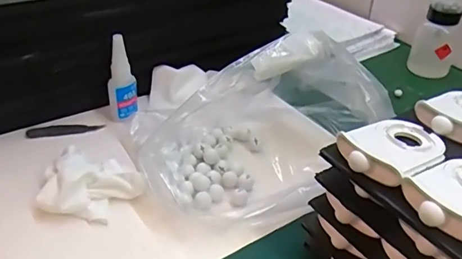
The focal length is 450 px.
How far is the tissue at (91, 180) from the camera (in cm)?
42.6
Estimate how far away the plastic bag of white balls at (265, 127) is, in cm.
46.2
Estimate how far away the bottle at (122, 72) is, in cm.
51.4
